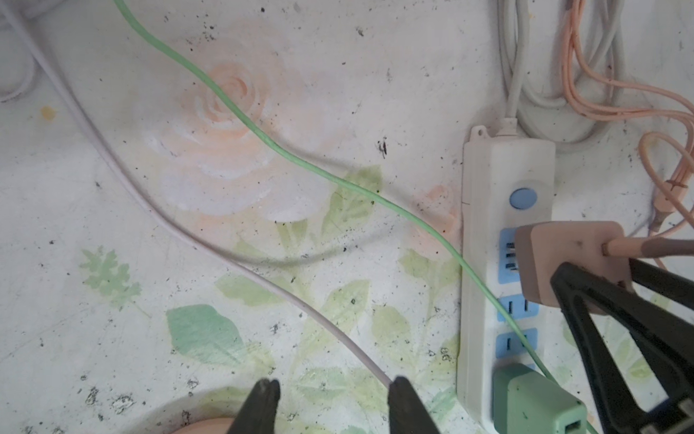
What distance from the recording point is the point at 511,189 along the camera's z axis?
226 mm

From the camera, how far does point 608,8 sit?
0.257 metres

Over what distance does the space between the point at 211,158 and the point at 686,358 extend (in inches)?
8.55

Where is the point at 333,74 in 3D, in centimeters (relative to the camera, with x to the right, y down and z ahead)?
(-0.9, -8.1, 21.0)

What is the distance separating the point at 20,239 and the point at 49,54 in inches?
3.45

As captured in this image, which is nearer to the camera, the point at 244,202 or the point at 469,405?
the point at 244,202

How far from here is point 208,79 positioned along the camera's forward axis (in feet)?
0.608

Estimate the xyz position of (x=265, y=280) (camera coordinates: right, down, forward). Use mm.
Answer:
(-46, 32, 196)

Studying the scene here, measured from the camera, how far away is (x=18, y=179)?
0.170 metres

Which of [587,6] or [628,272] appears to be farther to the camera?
[587,6]

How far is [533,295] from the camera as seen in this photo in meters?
0.205

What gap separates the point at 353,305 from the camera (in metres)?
0.237

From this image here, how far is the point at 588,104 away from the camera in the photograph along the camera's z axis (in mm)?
260

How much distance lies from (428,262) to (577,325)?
0.092 metres

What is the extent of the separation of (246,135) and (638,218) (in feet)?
1.061

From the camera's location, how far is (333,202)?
0.222 metres

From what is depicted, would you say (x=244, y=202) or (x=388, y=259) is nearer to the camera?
(x=244, y=202)

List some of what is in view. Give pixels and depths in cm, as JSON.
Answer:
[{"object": "plug", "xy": [568, 256], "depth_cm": 18.9}, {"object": "white power strip", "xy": [508, 169], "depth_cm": 22.2}, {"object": "green charger", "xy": [537, 420], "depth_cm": 20.9}]
